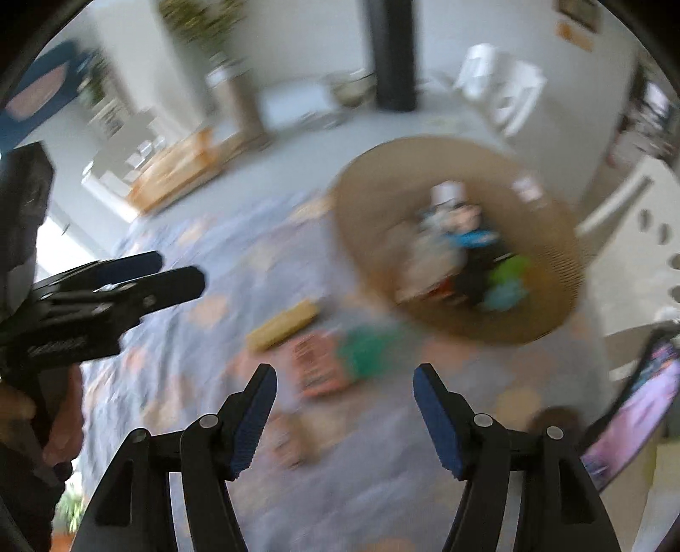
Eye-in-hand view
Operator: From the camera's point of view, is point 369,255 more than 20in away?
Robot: nope
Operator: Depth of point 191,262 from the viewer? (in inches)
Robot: roughly 12.7in
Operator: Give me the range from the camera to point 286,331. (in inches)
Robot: roughly 10.0in
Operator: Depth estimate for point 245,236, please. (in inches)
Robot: roughly 12.9in
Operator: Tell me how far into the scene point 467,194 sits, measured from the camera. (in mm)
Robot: roughly 292mm
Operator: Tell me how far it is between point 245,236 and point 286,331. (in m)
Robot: roughly 0.157m
